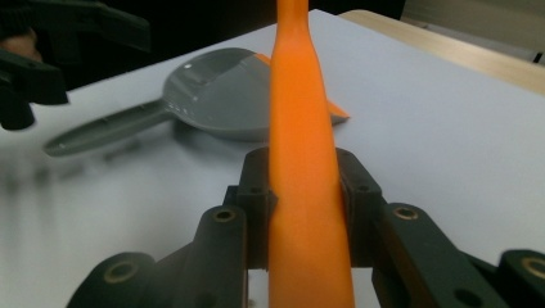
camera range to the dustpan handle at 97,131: 9.4 inches
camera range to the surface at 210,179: 9.3 inches
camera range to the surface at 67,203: 9.2 inches
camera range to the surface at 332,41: 15.6 inches
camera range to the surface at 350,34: 16.1 inches
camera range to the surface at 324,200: 3.0 inches
